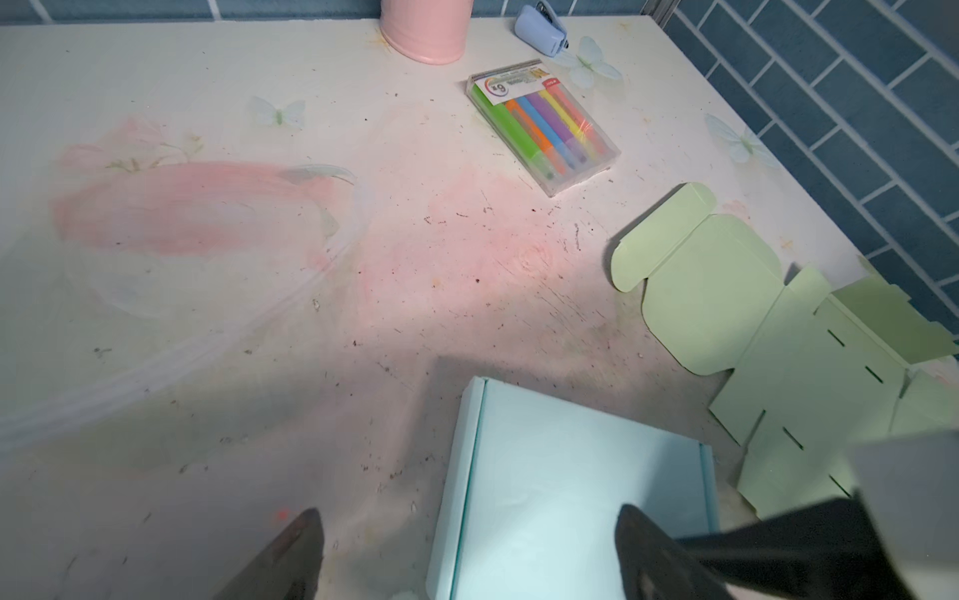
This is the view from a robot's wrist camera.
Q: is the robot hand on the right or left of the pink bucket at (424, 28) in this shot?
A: right
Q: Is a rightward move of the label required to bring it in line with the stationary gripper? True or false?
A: false
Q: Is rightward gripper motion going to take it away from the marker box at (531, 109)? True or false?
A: false
